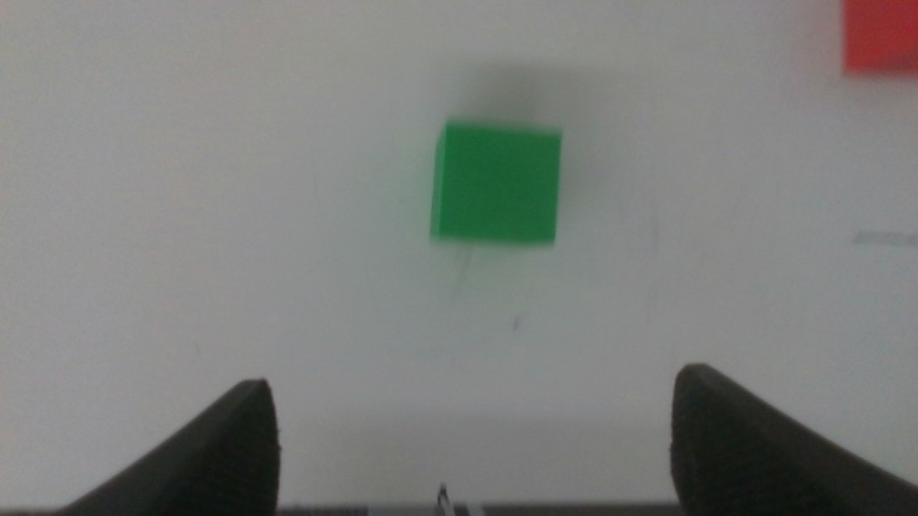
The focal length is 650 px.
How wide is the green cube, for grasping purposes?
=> approximately 5.2 cm
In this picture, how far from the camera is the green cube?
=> approximately 26.7 cm
